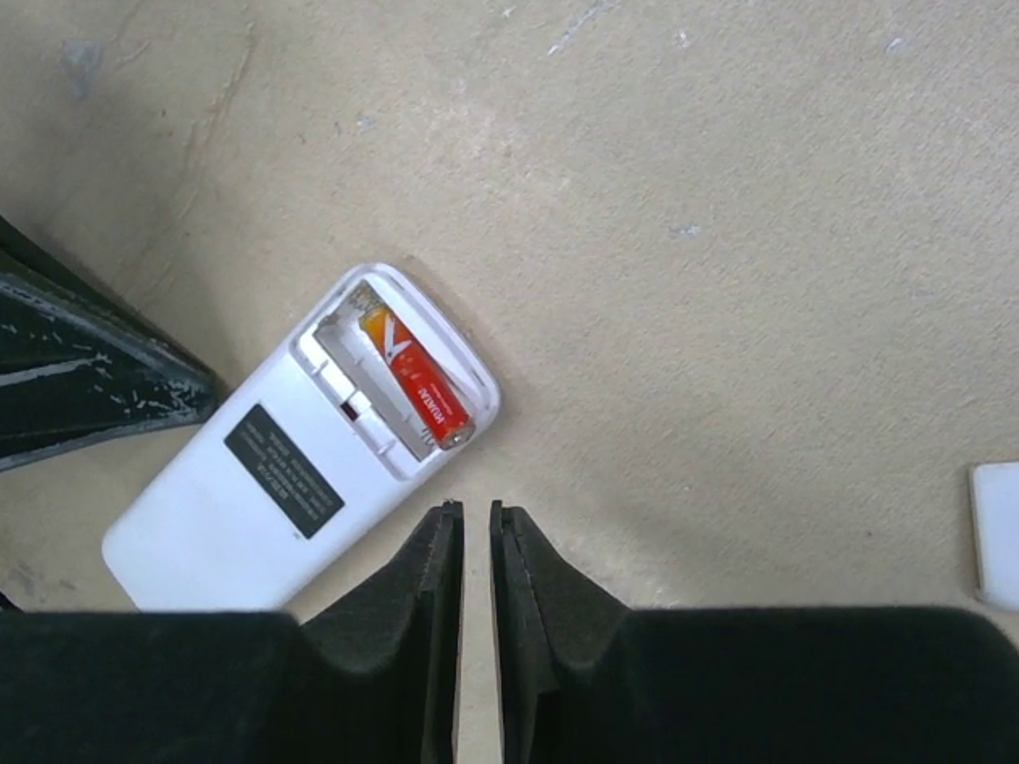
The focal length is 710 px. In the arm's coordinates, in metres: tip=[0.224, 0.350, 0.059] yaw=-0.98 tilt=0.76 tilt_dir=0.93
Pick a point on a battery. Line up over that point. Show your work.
Battery: at (424, 382)
Going straight down, the gripper lands at: (528, 464)
Gap right in the picture ≈ -0.023 m
Gap up in the picture ≈ 0.024 m
Picture right, in the arm's axes = (cos(yaw), sin(yaw)) = (cos(-0.98), sin(-0.98)) = (0.557, -0.830)
Picture up, in the arm's axes = (-sin(yaw), cos(yaw)) = (0.830, 0.557)
Move = gap right × picture right + gap up × picture up = -0.023 × (0.557, -0.830) + 0.024 × (0.830, 0.557) = (0.007, 0.032) m
Target = tip + move = (0.224, 0.350) + (0.007, 0.032) = (0.231, 0.382) m
Distance to move = √(0.007² + 0.032²) = 0.033 m
Lined up to begin with (within 0.02 m)? 0.033 ≥ 0.02, so no
